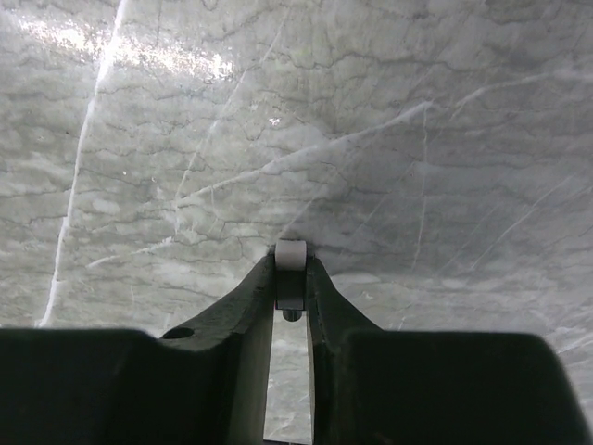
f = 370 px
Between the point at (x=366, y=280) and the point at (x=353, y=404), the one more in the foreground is the point at (x=353, y=404).
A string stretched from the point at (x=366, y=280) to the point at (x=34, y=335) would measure 13 centimetres.
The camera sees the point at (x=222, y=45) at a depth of 10 centimetres.
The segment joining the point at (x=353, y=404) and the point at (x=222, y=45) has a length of 10 centimetres.
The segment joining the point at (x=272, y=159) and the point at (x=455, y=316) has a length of 11 centimetres.
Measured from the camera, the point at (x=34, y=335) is 3 centimetres away.
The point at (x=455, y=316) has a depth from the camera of 17 centimetres.
